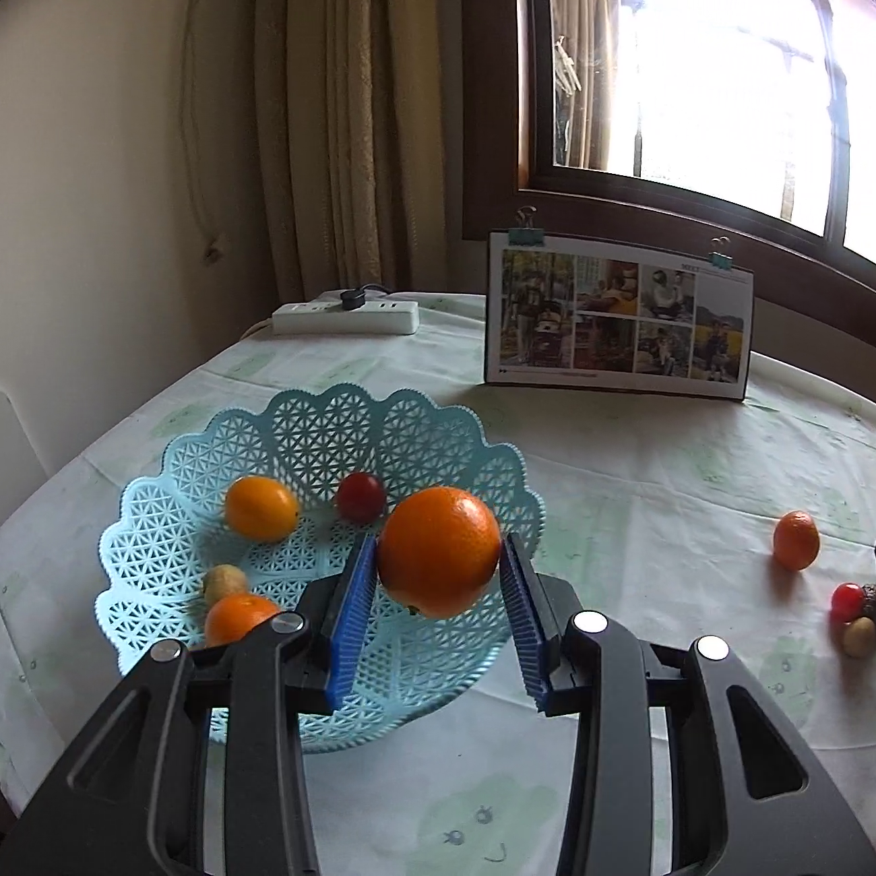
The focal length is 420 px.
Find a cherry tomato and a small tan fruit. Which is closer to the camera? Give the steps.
Cherry tomato: at (358, 497), depth ≈ 23.2 cm
Small tan fruit: at (224, 579), depth ≈ 17.6 cm
Compare the depths: 17.6 < 23.2
Closer: small tan fruit
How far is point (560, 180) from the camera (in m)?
0.73
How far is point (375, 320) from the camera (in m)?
0.48
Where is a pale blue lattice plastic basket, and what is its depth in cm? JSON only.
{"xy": [171, 534], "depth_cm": 19.6}
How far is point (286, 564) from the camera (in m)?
0.21
